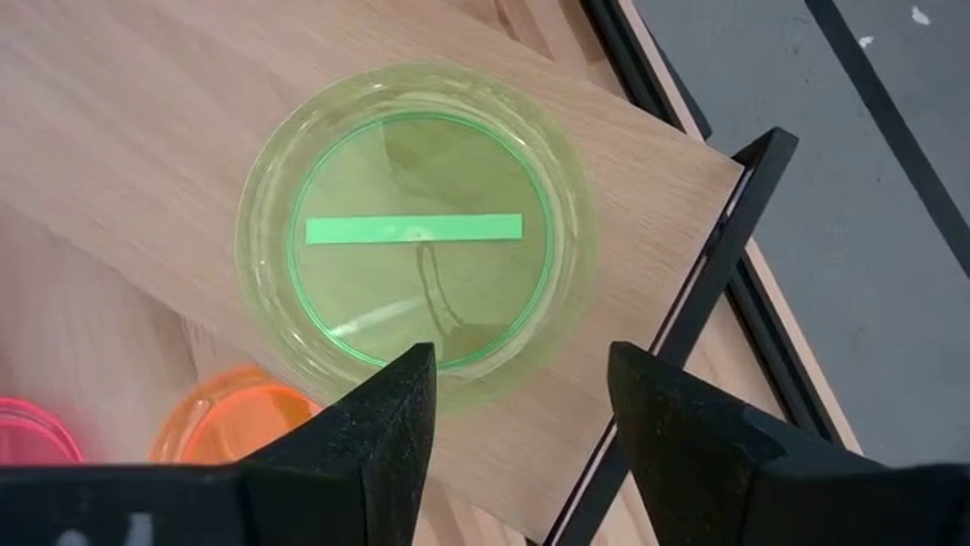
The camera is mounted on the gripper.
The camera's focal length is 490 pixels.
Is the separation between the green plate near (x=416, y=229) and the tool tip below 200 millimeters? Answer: yes
